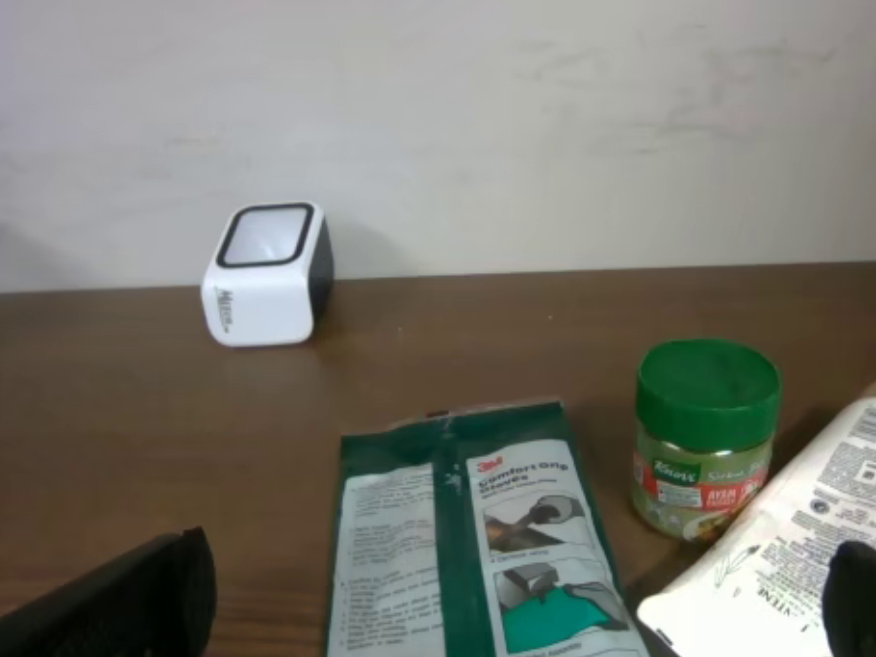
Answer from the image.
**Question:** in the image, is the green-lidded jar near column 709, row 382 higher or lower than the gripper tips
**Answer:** higher

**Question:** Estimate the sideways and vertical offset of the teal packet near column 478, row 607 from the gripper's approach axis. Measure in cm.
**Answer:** 1.2 cm to the left, 14.4 cm down

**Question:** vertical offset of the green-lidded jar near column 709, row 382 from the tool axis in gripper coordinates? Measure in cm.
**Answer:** 6.4 cm down

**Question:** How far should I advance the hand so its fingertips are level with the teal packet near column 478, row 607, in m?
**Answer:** 0.126 m

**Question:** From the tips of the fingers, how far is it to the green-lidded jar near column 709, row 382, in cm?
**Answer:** 21.6 cm

